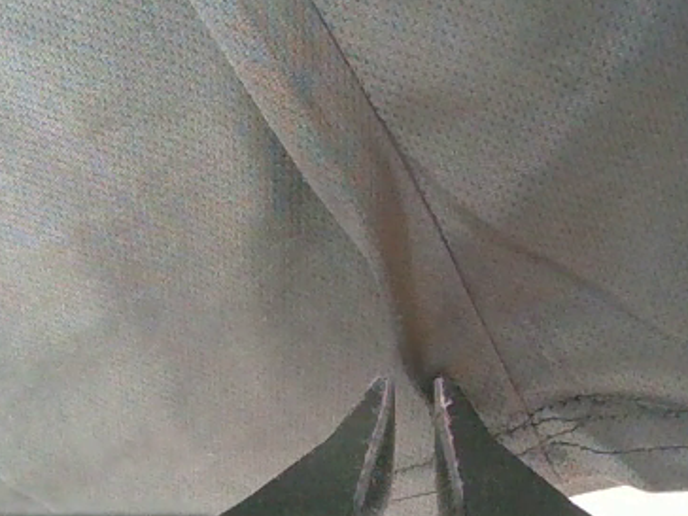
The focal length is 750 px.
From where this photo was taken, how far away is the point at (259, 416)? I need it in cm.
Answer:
17.5
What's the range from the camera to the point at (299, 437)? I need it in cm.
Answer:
17.7
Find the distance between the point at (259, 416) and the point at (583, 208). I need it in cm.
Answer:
9.2
